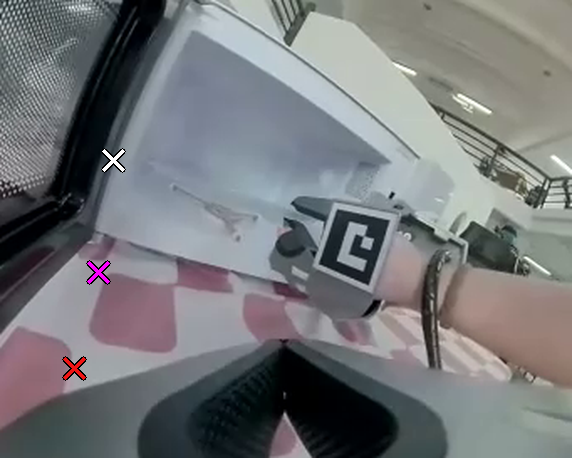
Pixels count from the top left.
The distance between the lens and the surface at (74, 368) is 11 centimetres.
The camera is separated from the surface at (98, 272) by 19 centimetres.
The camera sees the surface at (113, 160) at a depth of 18 centimetres.
